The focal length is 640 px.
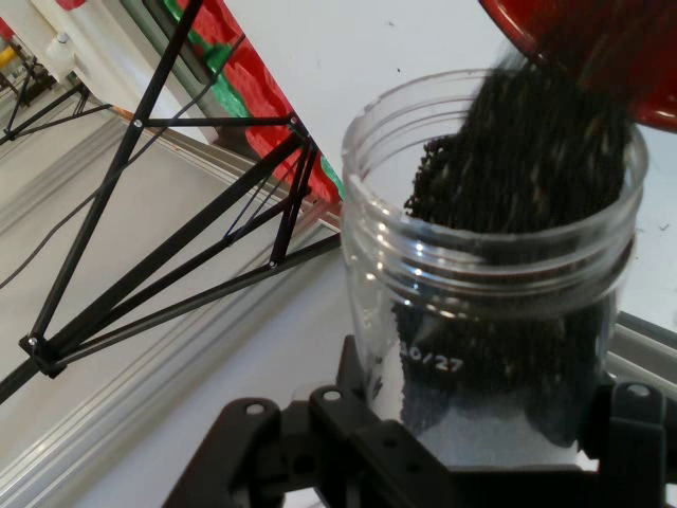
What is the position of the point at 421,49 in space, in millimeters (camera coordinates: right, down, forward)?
(53, -131, 410)

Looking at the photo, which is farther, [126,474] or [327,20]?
[126,474]

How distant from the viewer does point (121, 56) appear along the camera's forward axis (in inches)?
54.28

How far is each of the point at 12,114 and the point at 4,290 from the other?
4.630ft

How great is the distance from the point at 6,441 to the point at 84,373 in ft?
0.523

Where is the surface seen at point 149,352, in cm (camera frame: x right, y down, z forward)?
(-29.8, 15.6, 101.3)

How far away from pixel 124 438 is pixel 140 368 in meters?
0.105

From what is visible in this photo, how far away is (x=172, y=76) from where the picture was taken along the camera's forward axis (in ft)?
3.716

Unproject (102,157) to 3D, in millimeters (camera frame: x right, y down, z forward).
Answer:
(-872, -357, 2375)

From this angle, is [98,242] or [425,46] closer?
[425,46]

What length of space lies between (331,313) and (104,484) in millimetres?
407

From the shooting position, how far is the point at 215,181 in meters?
1.684

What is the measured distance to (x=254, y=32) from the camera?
616mm

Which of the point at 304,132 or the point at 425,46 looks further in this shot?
the point at 304,132

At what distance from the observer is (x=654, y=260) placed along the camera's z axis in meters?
0.378

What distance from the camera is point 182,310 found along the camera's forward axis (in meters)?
0.736

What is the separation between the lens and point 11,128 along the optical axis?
9.561 feet

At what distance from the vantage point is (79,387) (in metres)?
1.069

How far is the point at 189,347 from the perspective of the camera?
1.008 metres

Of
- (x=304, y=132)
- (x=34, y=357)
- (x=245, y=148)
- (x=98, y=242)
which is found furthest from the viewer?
(x=98, y=242)

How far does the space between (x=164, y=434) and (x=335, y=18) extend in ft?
2.268

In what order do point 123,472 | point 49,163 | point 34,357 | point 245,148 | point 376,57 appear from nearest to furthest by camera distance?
point 376,57 < point 34,357 < point 123,472 < point 245,148 < point 49,163

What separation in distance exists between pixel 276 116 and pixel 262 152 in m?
0.302
